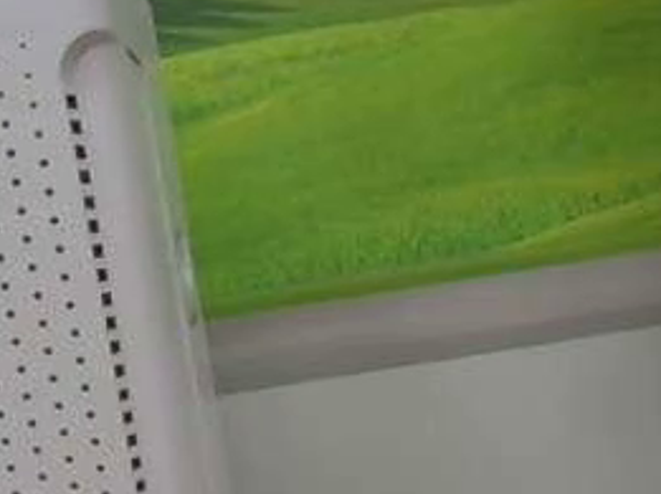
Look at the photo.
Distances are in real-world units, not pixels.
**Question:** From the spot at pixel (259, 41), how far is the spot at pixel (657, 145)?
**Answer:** around 17.4 in

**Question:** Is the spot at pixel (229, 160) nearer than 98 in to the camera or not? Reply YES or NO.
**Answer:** YES

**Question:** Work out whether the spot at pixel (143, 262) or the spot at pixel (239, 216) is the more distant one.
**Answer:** the spot at pixel (239, 216)

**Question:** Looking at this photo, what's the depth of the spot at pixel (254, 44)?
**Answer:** around 42.6 in

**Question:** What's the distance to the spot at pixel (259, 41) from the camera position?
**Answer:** around 42.6 in

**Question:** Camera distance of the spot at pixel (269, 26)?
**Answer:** around 42.6 in

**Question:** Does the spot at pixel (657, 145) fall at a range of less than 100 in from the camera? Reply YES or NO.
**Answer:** YES

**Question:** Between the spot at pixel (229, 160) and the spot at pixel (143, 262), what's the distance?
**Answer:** around 19.8 in

